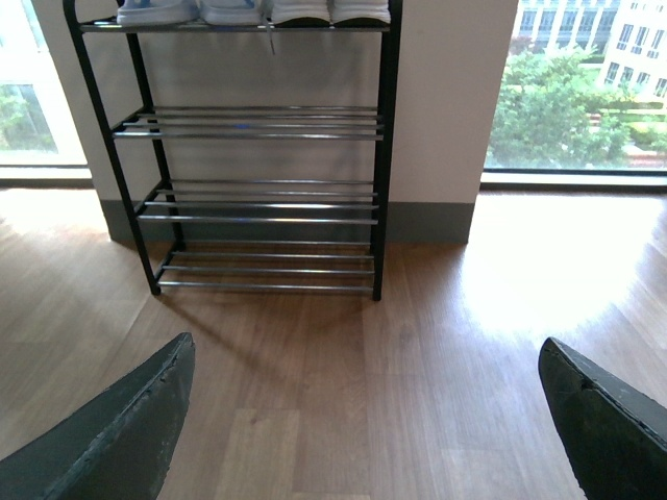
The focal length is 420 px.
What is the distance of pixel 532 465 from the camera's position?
0.596 metres

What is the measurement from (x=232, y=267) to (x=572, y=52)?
109.8 cm

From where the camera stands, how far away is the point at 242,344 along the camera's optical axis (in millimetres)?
798

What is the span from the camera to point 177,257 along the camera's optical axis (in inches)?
40.66

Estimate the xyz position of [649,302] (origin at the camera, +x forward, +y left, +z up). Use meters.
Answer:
(0.892, -0.686, -0.104)

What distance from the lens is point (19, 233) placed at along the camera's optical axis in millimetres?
1142

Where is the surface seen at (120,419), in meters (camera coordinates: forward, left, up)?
(0.069, 0.036, -0.028)

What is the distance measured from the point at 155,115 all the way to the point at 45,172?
706mm

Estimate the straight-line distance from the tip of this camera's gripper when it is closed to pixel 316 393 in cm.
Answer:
64.1

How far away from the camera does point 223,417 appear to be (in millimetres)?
667

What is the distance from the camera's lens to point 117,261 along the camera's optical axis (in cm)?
102.8

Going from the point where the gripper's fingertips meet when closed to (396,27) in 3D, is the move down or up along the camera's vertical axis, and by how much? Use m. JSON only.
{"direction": "up", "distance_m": 0.360}

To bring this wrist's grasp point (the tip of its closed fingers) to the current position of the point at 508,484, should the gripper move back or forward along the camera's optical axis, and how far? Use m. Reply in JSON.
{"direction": "forward", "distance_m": 0.473}

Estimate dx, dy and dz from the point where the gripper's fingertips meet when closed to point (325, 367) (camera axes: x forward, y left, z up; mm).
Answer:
(650, 23, -181)

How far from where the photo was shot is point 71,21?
62.0cm

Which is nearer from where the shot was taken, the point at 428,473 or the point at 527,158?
the point at 428,473

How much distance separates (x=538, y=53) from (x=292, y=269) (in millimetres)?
914

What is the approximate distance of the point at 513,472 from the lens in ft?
1.930

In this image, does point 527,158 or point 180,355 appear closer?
point 180,355

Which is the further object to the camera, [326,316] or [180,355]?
[326,316]

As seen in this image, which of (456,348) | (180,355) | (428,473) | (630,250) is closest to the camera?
(180,355)

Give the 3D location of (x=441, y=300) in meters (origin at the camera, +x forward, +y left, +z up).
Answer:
(0.903, -0.234, -0.099)

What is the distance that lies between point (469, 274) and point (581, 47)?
74.2 cm

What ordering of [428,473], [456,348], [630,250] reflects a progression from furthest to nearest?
[630,250], [456,348], [428,473]

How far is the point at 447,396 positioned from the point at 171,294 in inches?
24.24

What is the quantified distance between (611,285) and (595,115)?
0.596 meters

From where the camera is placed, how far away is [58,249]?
1.075 metres
